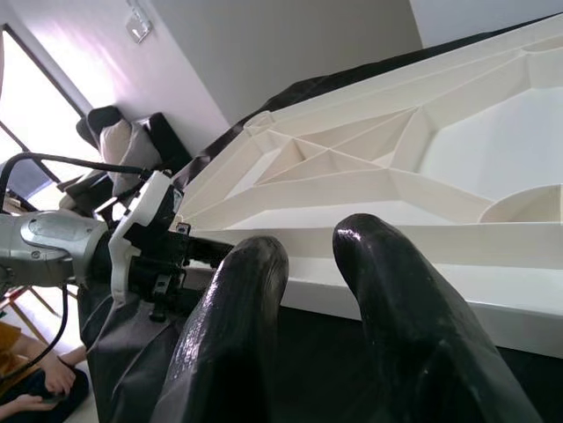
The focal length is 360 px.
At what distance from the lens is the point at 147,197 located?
0.805 feet

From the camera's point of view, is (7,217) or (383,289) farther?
(7,217)

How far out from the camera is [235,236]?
0.315 meters

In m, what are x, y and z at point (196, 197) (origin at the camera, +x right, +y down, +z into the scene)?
(-0.101, -0.011, 0.419)

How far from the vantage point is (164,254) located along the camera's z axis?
0.274 m

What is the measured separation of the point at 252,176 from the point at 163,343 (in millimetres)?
224

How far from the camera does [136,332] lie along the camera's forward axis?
362mm

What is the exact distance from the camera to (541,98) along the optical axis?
0.284 m

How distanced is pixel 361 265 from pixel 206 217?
31.6cm

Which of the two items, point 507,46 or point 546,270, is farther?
point 507,46

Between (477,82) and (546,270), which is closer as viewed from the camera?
(546,270)

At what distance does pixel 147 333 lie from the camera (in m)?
0.352

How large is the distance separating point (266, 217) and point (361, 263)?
277mm

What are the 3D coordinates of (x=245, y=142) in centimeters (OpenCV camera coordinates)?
(-5.0, -9.0, 49.3)

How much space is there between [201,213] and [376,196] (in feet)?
0.625

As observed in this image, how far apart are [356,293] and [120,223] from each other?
8.43 inches

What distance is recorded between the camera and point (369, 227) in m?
0.086

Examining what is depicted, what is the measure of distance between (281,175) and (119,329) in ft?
0.795

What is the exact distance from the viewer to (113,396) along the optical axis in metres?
0.308

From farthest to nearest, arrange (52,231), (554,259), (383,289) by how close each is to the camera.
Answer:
(52,231) → (554,259) → (383,289)

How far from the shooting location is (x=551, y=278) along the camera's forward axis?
0.157m

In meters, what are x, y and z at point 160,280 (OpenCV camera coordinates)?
(-0.091, 0.055, 0.267)

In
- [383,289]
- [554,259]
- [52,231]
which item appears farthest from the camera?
[52,231]
